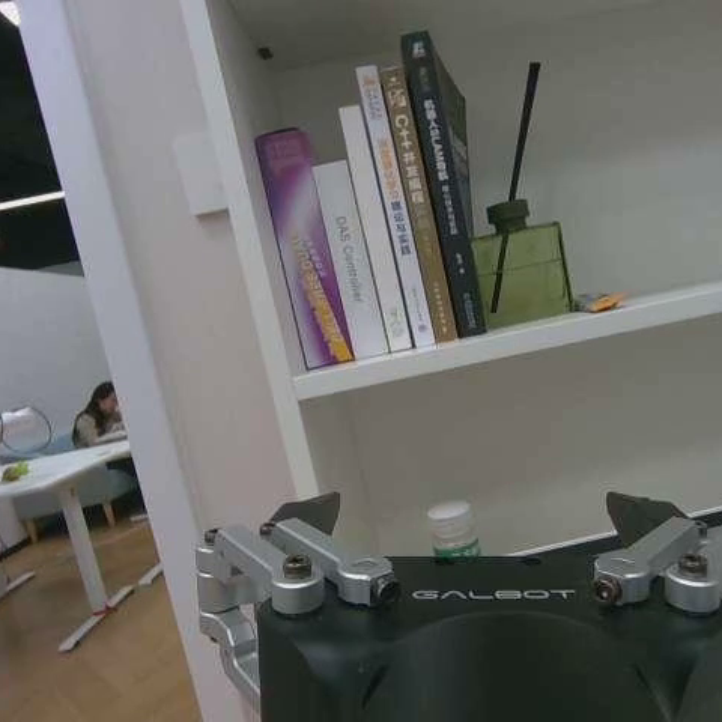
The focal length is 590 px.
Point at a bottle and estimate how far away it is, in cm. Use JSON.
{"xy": [450, 518], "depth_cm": 50.1}
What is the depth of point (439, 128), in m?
0.495
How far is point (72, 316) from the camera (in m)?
5.120
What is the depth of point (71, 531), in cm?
277.9
